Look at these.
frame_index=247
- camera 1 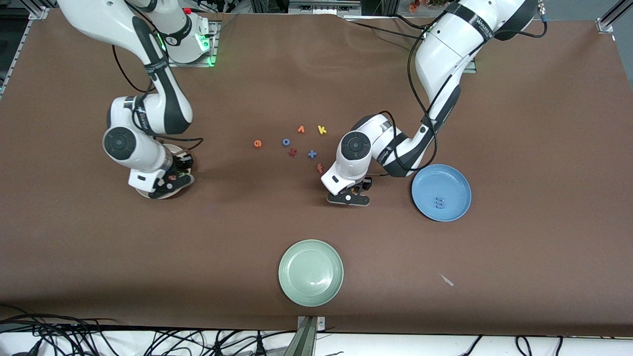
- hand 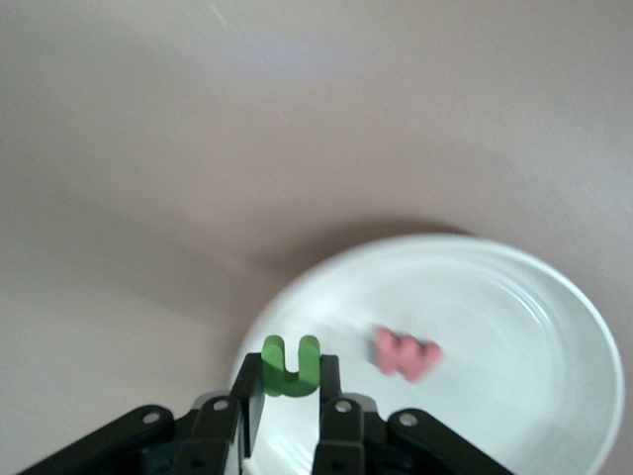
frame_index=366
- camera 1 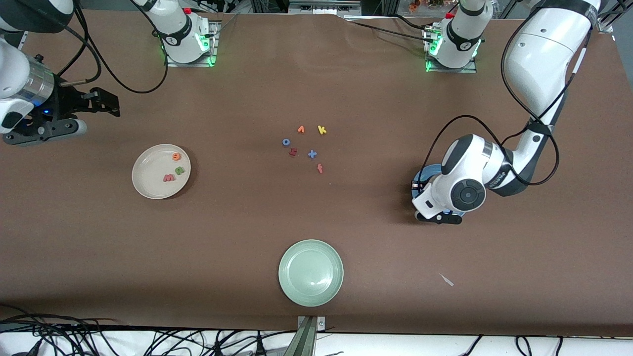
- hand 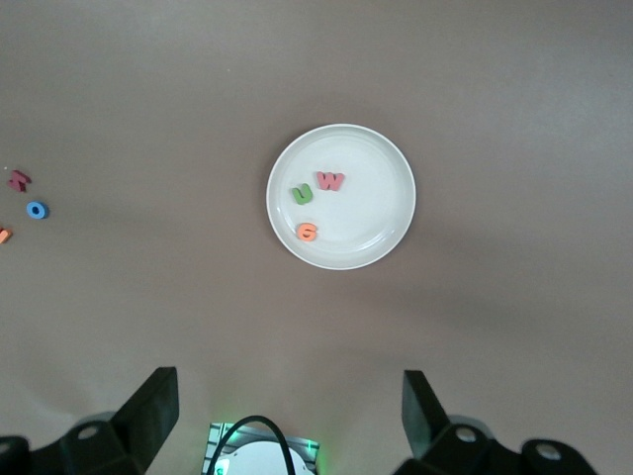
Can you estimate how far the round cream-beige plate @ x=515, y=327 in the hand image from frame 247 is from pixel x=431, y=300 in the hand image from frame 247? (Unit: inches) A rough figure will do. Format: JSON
{"value_in": 2}
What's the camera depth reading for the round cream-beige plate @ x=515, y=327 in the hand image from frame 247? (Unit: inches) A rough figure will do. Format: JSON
{"value_in": 8}
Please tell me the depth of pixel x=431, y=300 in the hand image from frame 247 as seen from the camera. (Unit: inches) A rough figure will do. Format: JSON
{"value_in": 8}
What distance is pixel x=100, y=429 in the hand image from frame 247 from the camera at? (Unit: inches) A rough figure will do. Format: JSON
{"value_in": 4}
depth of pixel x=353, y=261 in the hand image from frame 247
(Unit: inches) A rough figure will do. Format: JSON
{"value_in": 7}
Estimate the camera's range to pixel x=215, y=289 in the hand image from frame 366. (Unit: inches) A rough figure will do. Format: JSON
{"value_in": 23}
